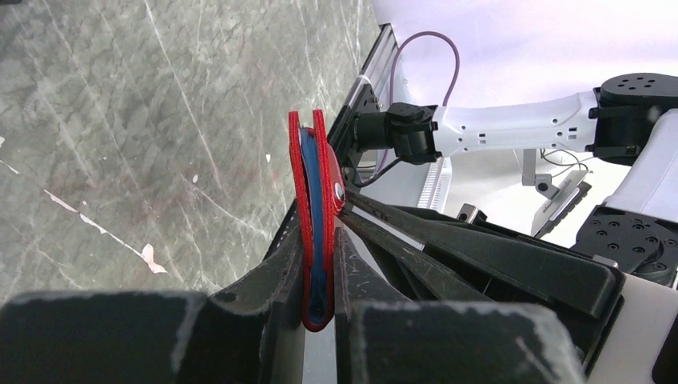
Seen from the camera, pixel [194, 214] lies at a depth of 13 inches.
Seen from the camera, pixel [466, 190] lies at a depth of 53 inches.
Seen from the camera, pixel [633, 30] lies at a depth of 23 inches.
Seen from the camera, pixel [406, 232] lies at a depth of 7 inches.
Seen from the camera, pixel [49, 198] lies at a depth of 9 inches.
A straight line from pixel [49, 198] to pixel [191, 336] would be 11 inches long.
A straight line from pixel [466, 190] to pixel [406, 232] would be 50 inches long.
